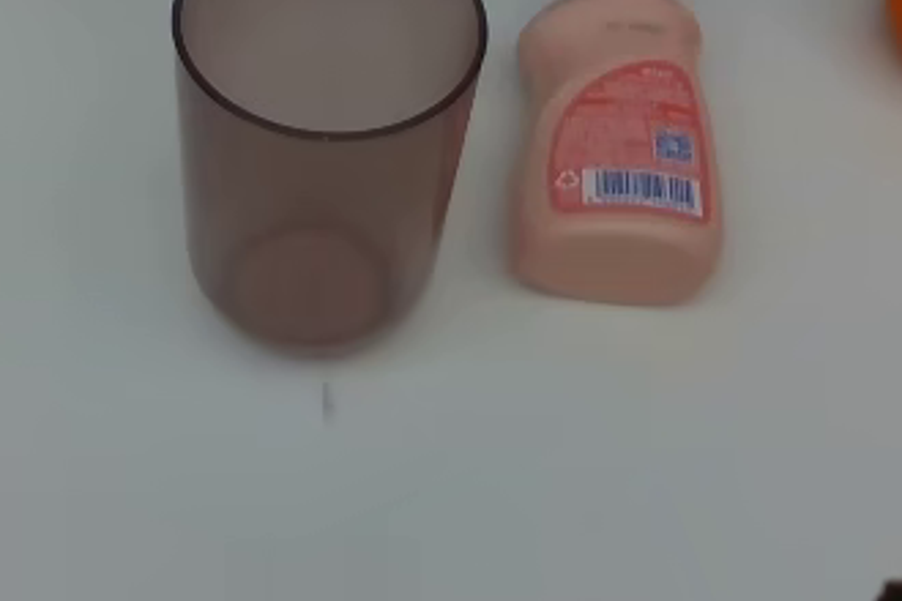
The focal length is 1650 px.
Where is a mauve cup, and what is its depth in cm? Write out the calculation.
Pixel: (329, 31)
Edges: (181, 133), (463, 133)
Size in the image = 463 − 181 = 282 px
Physical size ≈ 6.2 cm
Depth = focal length × physical size / size in the image = 1650 × 6.2 / 282 = 36.3 cm
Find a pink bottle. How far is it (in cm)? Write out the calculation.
Pixel: (613, 187)
Edges: (535, 123), (709, 133)
Size in the image = √((709 − 535)² + (133 − 123)²) = 174 px
Physical size ≈ 4.6 cm
Depth = focal length × physical size / size in the image = 1650 × 4.6 / 174 = 43.6 cm
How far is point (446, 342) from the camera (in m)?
0.427
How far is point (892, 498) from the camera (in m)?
0.405
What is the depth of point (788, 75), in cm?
48.9
